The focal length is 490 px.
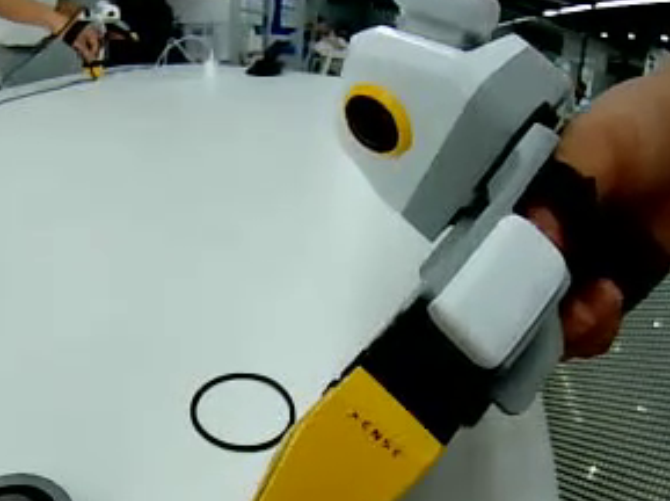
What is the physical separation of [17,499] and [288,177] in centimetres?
39.6

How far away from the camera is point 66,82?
3.647 ft

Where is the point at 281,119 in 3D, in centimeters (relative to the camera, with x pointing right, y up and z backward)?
(-7.4, 20.2, -73.6)

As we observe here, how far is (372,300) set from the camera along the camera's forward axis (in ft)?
0.945

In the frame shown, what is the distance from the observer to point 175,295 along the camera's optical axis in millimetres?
259

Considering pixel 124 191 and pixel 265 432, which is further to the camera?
pixel 124 191

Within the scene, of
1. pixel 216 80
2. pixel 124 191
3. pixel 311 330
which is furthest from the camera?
pixel 216 80

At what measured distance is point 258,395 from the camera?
0.201 m

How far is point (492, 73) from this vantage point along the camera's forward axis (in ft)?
0.449

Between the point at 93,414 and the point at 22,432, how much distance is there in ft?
0.103

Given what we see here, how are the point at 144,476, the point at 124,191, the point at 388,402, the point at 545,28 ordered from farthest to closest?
the point at 545,28
the point at 124,191
the point at 144,476
the point at 388,402

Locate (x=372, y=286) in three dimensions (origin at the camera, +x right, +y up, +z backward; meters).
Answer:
(0.023, -0.021, -0.303)

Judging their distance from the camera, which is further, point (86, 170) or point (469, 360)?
point (86, 170)

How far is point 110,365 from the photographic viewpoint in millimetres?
200

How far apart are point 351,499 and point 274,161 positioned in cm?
45.8

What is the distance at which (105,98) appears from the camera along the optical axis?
85.1cm

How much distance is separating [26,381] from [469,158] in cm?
19.8

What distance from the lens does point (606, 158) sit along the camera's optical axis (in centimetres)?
13.4

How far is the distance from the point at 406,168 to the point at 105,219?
25.8cm

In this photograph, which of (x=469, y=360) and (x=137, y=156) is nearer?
(x=469, y=360)

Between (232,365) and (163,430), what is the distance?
5.0 centimetres

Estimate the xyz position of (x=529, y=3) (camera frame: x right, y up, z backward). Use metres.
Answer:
(2.821, 3.435, -5.800)

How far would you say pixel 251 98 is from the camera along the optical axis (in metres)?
0.914
